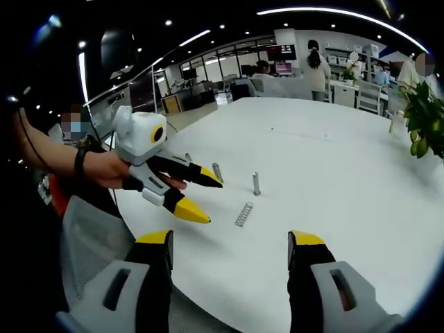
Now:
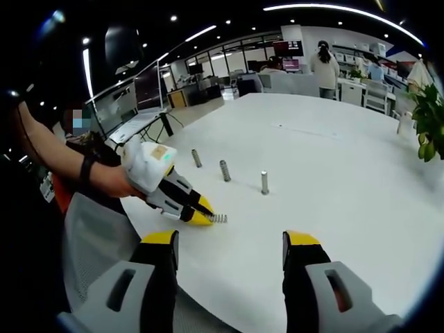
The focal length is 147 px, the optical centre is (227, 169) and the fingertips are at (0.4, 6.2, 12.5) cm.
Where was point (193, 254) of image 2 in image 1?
[188, 255]
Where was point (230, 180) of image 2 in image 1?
[223, 182]
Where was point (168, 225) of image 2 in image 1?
[163, 225]
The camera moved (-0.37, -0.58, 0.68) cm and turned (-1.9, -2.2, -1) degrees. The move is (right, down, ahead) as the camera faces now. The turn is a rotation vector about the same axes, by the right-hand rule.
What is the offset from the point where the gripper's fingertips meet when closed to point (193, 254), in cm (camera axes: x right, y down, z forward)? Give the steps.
Match in image 1: (188, 255)
Lens distortion: too large to triangulate
Depth by eye ≈ 23.0 cm
Right of the camera ≈ -6.3 cm
Down from the camera ≈ 15.4 cm
From the fingertips = (right, down, depth) − fingertips = (-6.3, 15.4, 23.0) − (0.4, 6.2, 12.5) = (-6.7, 9.2, 10.5) cm
Between the fingers? no
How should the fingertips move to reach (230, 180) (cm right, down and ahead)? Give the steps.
Match in image 1: (223, 182)
Lens distortion: small
Corrected for the turn = (223, 182) rotated by (1.9, 2.2, 1) degrees = (228, 177)
Disparity in y = 177 − 180 = -3 px, too small to triangulate
Depth by eye ≈ 36.3 cm
Right of the camera = (x − centre x) × depth ÷ focal length = (230 − 227) × 36.3 ÷ 147 = 0.7 cm
Down from the camera = (y − centre y) × depth ÷ focal length = (180 − 169) × 36.3 ÷ 147 = 2.7 cm
From the fingertips = (right, down, depth) − fingertips = (0.7, 2.7, 36.3) − (0.4, 6.2, 12.5) = (0.3, -3.5, 23.8) cm
Between the fingers? no
